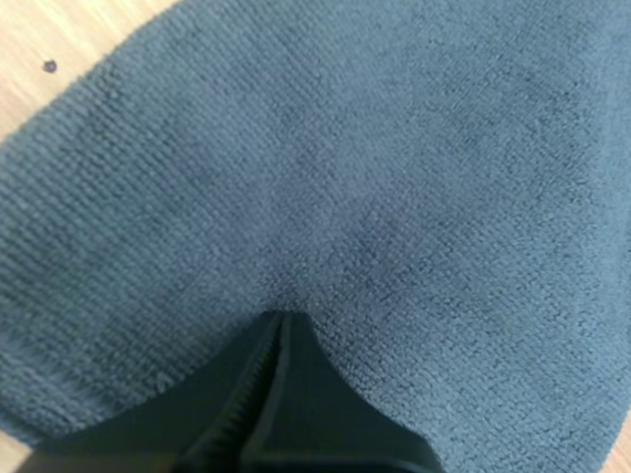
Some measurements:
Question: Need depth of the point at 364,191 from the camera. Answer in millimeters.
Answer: 128 millimeters.

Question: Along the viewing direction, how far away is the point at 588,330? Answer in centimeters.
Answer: 15.2 centimeters.

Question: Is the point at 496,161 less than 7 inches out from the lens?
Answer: Yes.

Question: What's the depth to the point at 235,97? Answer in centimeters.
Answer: 11.5 centimeters.

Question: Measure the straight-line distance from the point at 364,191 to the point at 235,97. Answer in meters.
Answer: 0.045 meters.

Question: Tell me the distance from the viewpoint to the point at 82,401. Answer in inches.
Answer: 4.1 inches.

